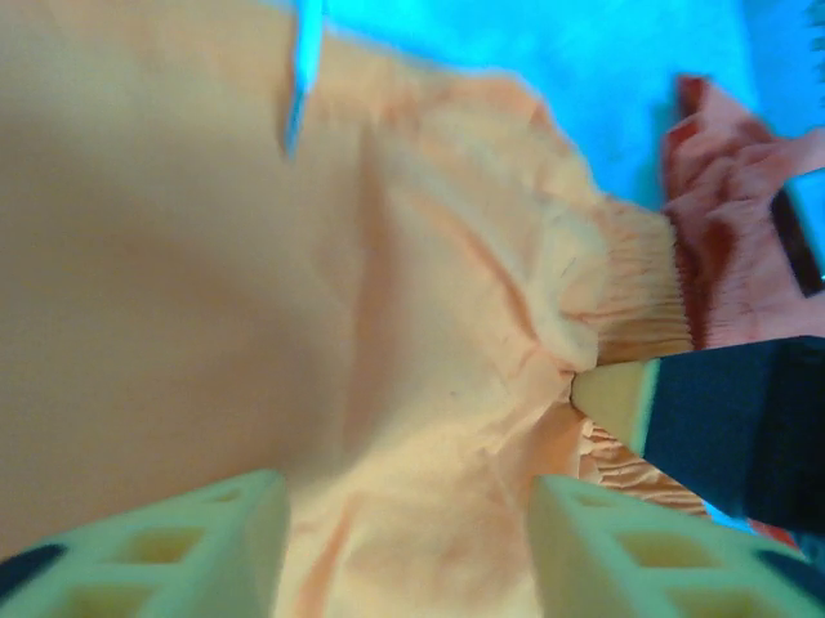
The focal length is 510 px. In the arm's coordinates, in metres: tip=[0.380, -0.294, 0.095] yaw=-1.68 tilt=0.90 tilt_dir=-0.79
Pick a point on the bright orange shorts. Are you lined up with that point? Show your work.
Bright orange shorts: at (258, 322)
Going straight down, the gripper lands at: (244, 463)
Offset right in the image ≈ 0.002 m
Offset up in the image ≈ 0.045 m
Image right, in the arm's axes = (cos(yaw), sin(yaw)) = (cos(-1.68), sin(-1.68)) = (-0.109, -0.994)
Image up, in the arm's axes = (-sin(yaw), cos(yaw)) = (0.994, -0.109)
Move = offset right × image right + offset up × image up = 0.002 × (-0.109, -0.994) + 0.045 × (0.994, -0.109) = (0.045, -0.007) m
Goal = tip + move = (0.380, -0.294) + (0.045, -0.007) = (0.425, -0.301) m
Length of the move = √(0.045² + (-0.007)²) = 0.046 m
Lined up (within 0.02 m)? 0.046 ≥ 0.02, so no
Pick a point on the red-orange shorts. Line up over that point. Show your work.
Red-orange shorts: at (735, 219)
Going straight down, the gripper lands at: (244, 463)
Offset right in the image ≈ 0.265 m
Offset up in the image ≈ 0.130 m
Image right, in the arm's axes = (cos(yaw), sin(yaw)) = (cos(-1.68), sin(-1.68)) = (-0.109, -0.994)
Image up, in the arm's axes = (-sin(yaw), cos(yaw)) = (0.994, -0.109)
Move = offset right × image right + offset up × image up = 0.265 × (-0.109, -0.994) + 0.130 × (0.994, -0.109) = (0.100, -0.278) m
Goal = tip + move = (0.380, -0.294) + (0.100, -0.278) = (0.480, -0.572) m
Length of the move = √(0.100² + (-0.278)²) = 0.295 m
Already lined up (within 0.02 m)? 0.295 ≥ 0.02, so no
